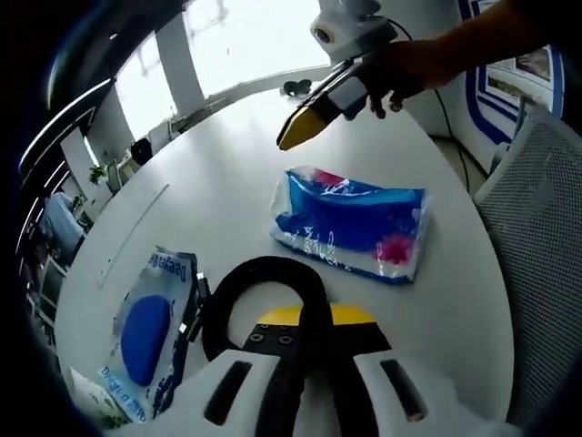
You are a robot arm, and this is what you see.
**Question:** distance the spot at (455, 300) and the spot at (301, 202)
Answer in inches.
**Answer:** Approximately 6.4 in.

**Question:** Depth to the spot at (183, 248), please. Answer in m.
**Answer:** It's 0.204 m away.

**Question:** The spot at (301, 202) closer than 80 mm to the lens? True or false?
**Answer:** False.

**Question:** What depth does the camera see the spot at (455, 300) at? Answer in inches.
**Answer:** 4.3 in or so.

